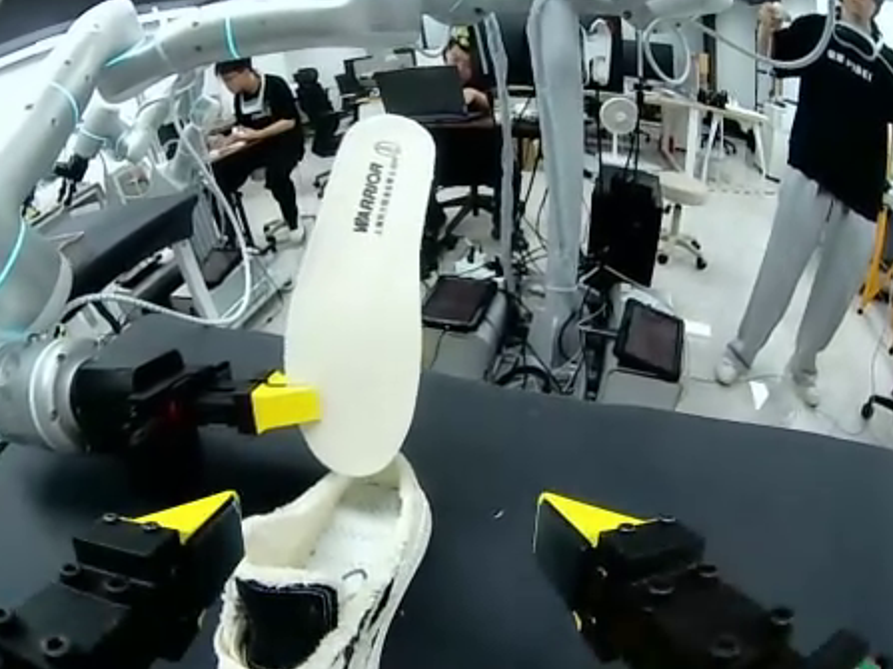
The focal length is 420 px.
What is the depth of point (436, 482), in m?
0.324
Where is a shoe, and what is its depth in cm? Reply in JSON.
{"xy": [310, 664], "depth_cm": 15.1}
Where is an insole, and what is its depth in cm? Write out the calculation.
Pixel: (362, 292)
Edge pixels: (293, 290), (421, 299)
Size in the image = sqrt((421 - 293)**2 + (299 - 290)**2) = 128 px
True size ~ 7.6 cm
Depth = focal length * true size / size in the image = 420 * 7.6 / 128 = 24.9 cm
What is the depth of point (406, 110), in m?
1.531
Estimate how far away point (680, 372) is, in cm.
88.8
